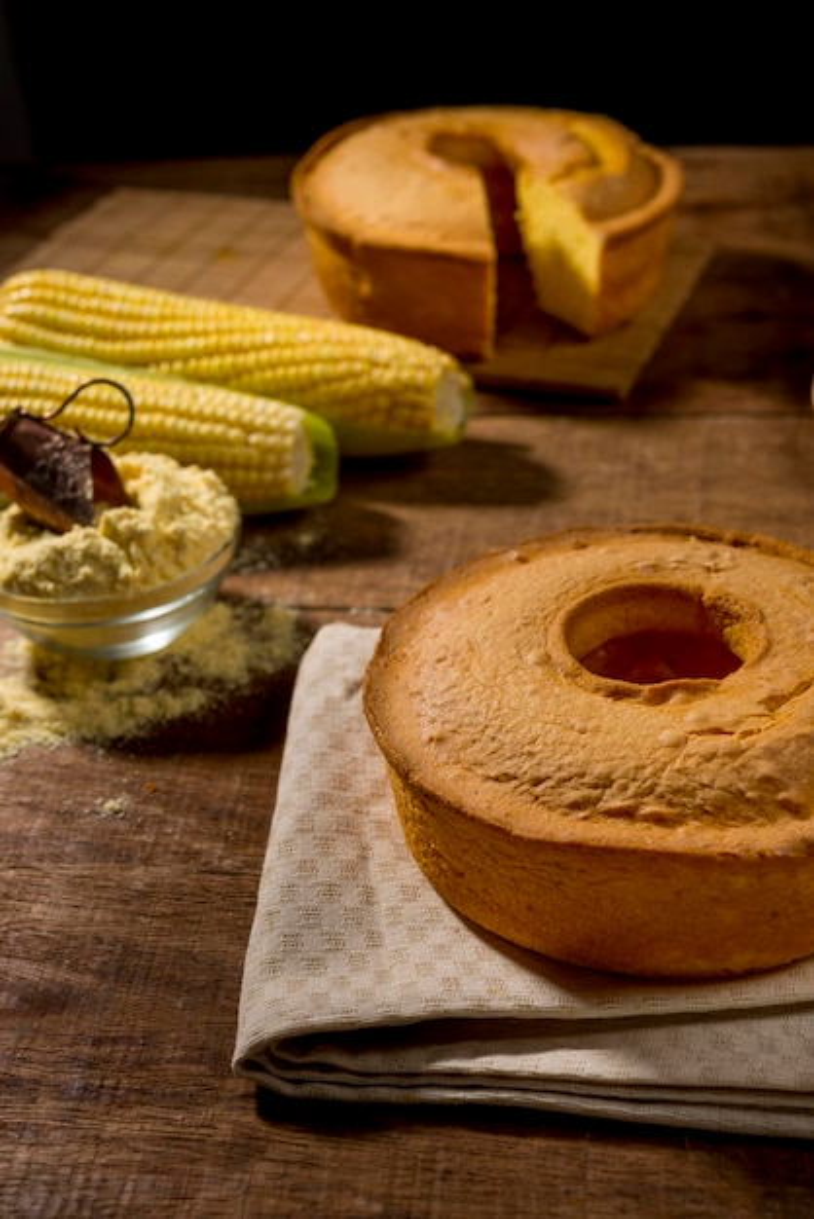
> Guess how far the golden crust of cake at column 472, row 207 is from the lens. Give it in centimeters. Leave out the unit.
121.6
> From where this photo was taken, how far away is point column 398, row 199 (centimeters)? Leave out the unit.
123.0
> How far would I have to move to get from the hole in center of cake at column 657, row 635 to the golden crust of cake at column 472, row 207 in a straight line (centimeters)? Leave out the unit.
39.4
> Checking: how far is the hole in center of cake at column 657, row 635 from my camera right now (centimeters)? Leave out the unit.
90.2
